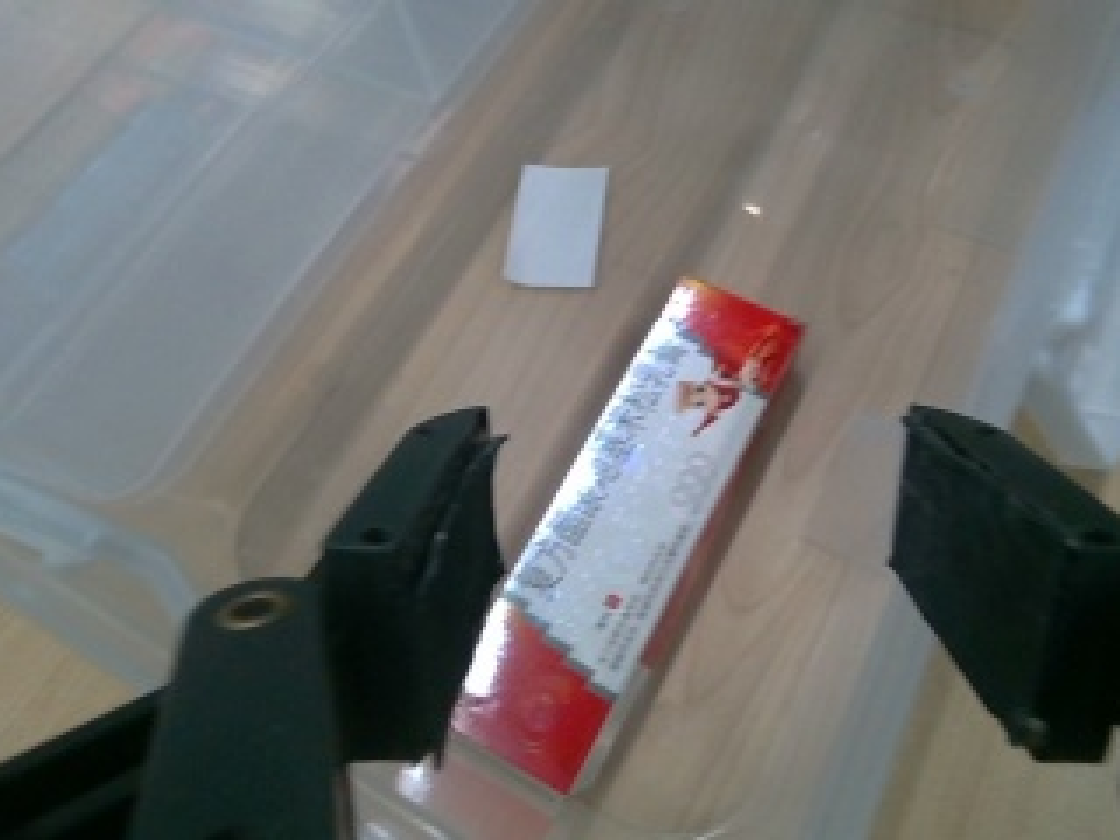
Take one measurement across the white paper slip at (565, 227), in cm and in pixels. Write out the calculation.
True size ≈ 3.1 cm
Opposite edges: (514, 221), (601, 232)
Size in pixels = sqrt((601 - 514)^2 + (232 - 221)^2) = 88 px
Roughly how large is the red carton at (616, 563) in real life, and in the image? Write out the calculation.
True size ≈ 13.8 cm
Opposite edges: (506, 757), (763, 308)
Size in pixels = sqrt((763 - 506)^2 + (757 - 308)^2) = 517 px
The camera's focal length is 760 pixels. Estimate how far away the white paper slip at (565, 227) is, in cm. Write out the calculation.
Distance from the camera = focal length * true size / size in pixels = 760 * 3.1 / 88 = 26.8 cm
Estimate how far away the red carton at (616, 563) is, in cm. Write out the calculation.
Distance from the camera = focal length * true size / size in pixels = 760 * 13.8 / 517 = 20.3 cm
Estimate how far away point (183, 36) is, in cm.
33.1
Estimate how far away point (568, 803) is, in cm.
19.8
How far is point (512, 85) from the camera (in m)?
0.30
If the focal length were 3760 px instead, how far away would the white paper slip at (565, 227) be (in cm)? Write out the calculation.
Distance from the camera = focal length * true size / size in pixels = 3760 * 3.1 / 88 = 132.5 cm
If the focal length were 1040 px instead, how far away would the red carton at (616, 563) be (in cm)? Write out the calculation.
Distance from the camera = focal length * true size / size in pixels = 1040 * 13.8 / 517 = 27.8 cm
